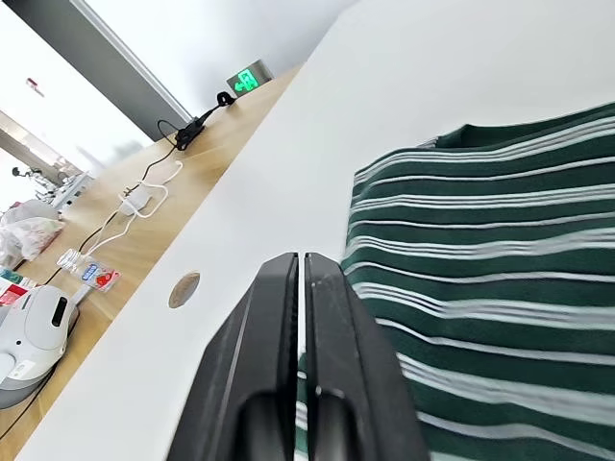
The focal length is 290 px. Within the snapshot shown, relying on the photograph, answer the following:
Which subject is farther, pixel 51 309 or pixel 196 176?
pixel 196 176

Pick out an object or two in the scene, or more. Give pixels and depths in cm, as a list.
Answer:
- shirt (501, 251): 15.9 cm
- wooden desk (126, 241): 58.1 cm

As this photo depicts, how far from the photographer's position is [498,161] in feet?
0.64

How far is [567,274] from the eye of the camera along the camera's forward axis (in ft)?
0.44

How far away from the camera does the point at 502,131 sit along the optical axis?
0.21m

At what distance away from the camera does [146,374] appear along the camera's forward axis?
282mm

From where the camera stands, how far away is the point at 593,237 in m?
0.14

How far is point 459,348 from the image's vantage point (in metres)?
0.14

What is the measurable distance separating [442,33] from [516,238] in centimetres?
34.8

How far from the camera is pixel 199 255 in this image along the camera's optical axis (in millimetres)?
370

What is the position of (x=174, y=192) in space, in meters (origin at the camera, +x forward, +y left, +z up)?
(0.602, 0.280, 0.111)

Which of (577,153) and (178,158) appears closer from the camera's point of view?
(577,153)

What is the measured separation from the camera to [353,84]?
427mm

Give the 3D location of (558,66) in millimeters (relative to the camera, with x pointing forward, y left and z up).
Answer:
(230, -200, 144)

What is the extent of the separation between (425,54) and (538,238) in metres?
0.32

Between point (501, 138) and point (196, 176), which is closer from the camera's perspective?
point (501, 138)

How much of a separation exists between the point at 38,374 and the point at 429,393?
489 millimetres

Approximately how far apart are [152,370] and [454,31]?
51.3cm
